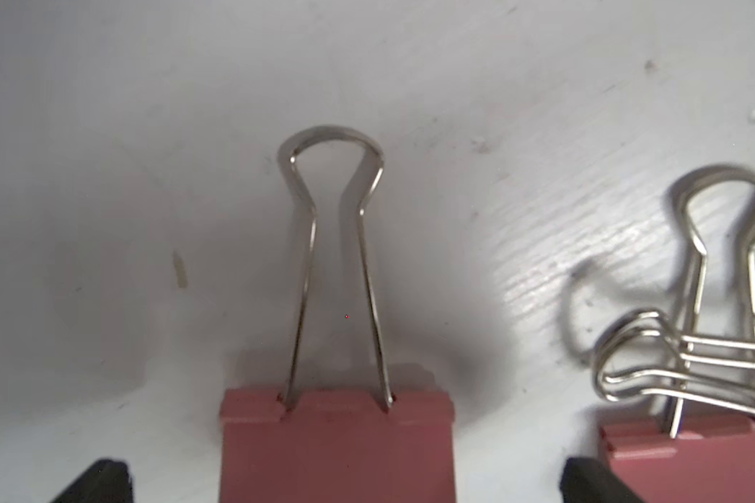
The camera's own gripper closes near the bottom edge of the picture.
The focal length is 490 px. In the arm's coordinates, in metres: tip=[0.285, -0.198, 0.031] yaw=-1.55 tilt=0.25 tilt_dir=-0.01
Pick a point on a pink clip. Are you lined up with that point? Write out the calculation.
Pink clip: pixel (751, 490)
Spot straight below the gripper: (347, 445)
Gap right in the picture ≈ 0.089 m
Gap up in the picture ≈ -0.012 m
Picture right, in the arm's axes = (cos(yaw), sin(yaw)) = (cos(-1.55), sin(-1.55)) = (0.021, -1.000)
Picture up, in the arm's axes = (-sin(yaw), cos(yaw)) = (1.000, 0.021)
Move = gap right * picture right + gap up * picture up = 0.089 * (0.021, -1.000) + (-0.012) * (1.000, 0.021) = (-0.010, -0.089) m
Target = tip + move = (0.285, -0.198) + (-0.010, -0.089) = (0.275, -0.287) m
Distance to move = sqrt((-0.010)^2 + (-0.089)^2) = 0.090 m
Lined up (within 0.02 m)? 0.090 >= 0.02, so no
